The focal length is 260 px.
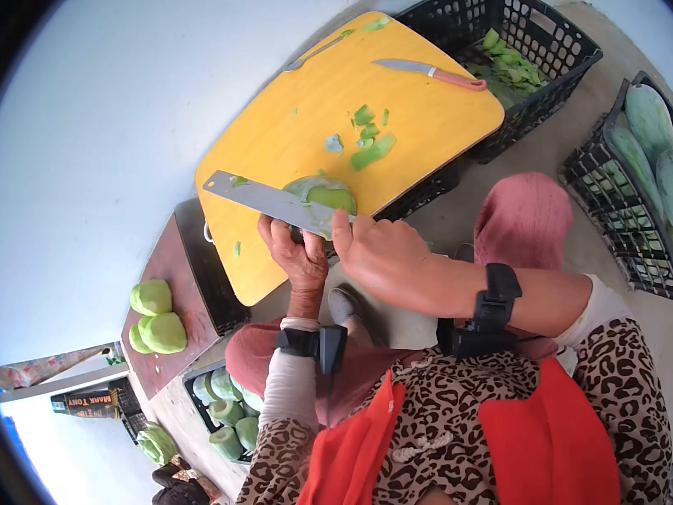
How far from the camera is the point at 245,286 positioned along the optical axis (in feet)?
1.655

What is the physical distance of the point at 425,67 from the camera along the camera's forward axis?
33.8 centimetres

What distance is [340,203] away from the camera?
1.170 feet

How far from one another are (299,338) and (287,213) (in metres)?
0.165

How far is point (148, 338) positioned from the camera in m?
0.581

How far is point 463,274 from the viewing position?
8.44 inches

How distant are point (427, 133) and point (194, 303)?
67.5cm

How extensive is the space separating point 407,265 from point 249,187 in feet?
0.782

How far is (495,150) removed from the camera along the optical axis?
0.532 metres

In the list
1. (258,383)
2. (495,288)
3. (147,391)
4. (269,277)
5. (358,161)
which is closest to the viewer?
(495,288)

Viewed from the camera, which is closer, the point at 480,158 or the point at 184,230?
the point at 480,158

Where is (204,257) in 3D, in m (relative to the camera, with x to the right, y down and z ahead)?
(-0.488, 0.015, 0.868)

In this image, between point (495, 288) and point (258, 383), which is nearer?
point (495, 288)

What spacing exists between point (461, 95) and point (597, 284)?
1.084 ft

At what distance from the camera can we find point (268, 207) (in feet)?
1.060

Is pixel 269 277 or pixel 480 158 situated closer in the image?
pixel 269 277

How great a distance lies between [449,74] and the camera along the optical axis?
322 mm

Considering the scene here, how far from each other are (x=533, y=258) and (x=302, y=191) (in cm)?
30.8

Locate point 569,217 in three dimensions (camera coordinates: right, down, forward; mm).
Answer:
(304, -50, 235)

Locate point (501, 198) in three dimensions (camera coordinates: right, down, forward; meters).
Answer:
(0.211, -0.072, 0.280)

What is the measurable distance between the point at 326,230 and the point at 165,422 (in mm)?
2563

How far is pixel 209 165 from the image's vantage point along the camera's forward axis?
0.567 metres

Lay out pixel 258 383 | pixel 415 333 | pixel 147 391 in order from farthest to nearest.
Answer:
pixel 147 391, pixel 415 333, pixel 258 383
